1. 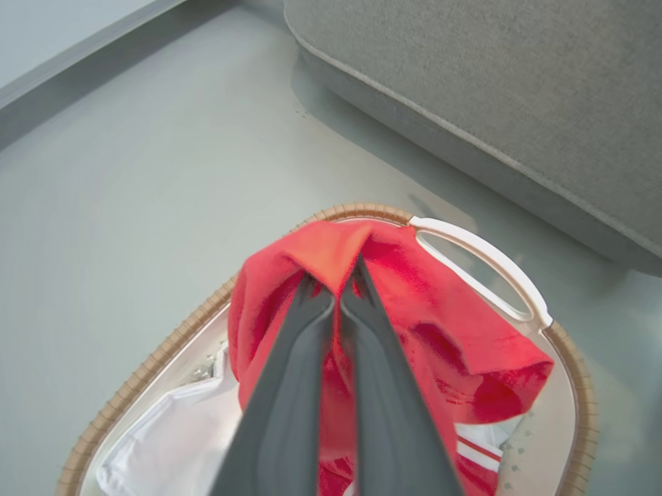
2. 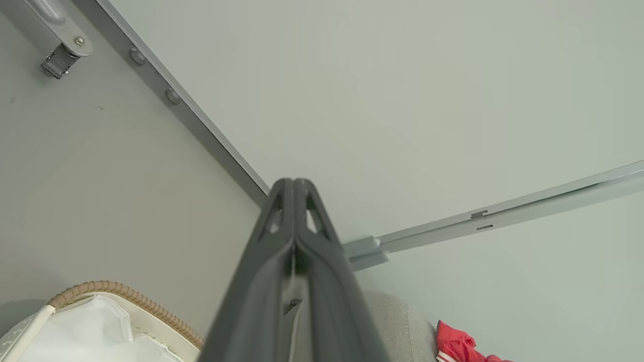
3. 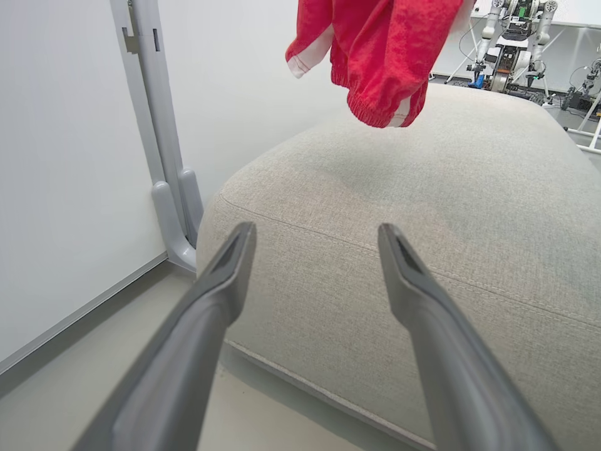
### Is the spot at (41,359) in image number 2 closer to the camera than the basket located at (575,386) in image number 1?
no

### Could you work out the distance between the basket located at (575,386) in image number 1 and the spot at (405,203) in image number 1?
around 30.4 cm

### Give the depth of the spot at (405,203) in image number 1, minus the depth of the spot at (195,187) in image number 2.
-28.8 cm

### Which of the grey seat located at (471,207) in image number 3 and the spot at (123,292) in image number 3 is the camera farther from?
the spot at (123,292) in image number 3

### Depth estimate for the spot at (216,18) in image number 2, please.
around 61.4 cm

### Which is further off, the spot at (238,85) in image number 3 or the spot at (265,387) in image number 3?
the spot at (238,85) in image number 3

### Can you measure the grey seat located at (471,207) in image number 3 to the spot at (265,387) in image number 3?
around 45.0 cm

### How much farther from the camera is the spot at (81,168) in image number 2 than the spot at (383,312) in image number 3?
22.0 cm

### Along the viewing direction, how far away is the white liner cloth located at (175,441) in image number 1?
around 24.0 cm

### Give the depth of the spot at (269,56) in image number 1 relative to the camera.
around 57.3 cm

